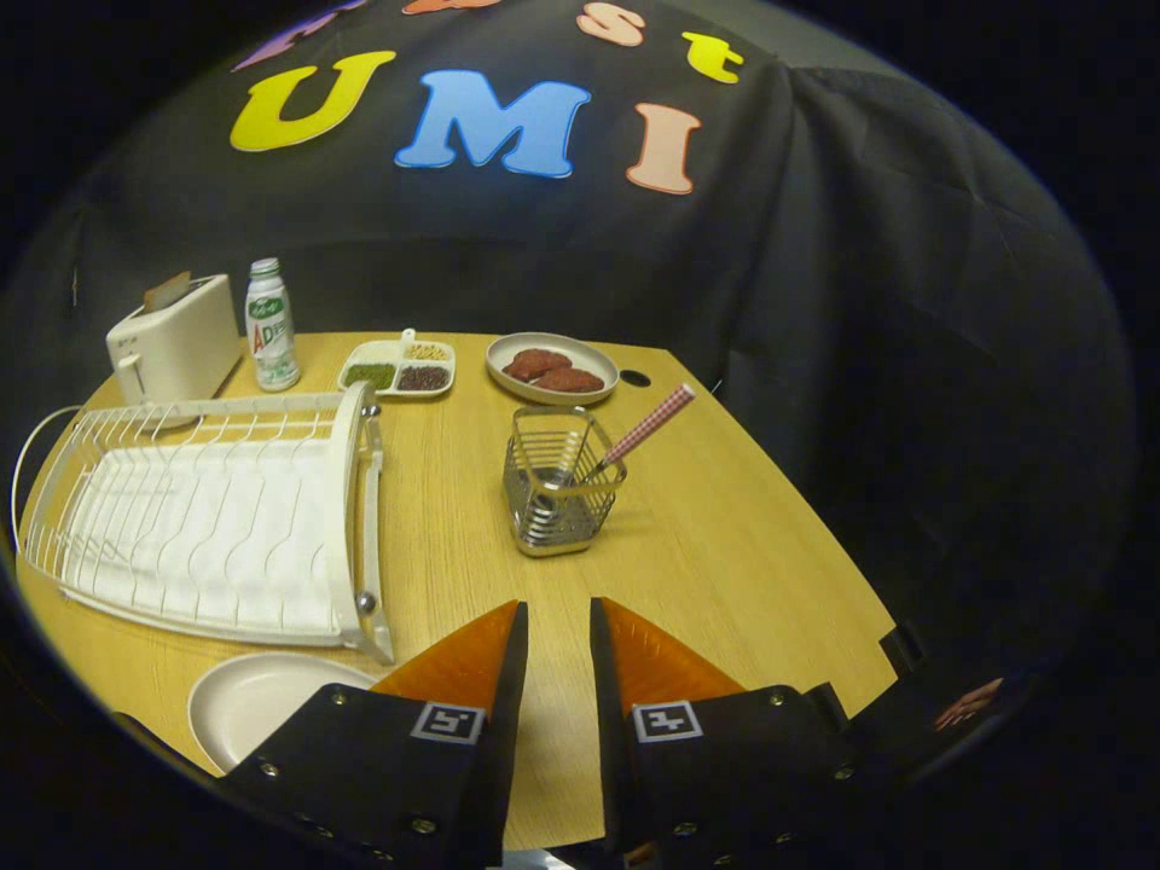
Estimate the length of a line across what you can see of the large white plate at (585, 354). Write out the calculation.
Real span ~ 19.8 cm
Edge pixels: (488, 364), (618, 373)
Span in the image = sqrt((618 - 488)**2 + (373 - 364)**2) = 130 px
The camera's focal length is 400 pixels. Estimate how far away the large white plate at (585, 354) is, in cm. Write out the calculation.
Depth = focal length * real span / span in the image = 400 * 19.8 / 130 = 60.9 cm
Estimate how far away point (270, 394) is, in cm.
41.5
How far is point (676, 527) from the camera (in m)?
0.376
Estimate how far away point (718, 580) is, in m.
0.326
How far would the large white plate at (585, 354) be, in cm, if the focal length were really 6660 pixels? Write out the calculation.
Depth = focal length * real span / span in the image = 6660 * 19.8 / 130 = 1014.4 cm
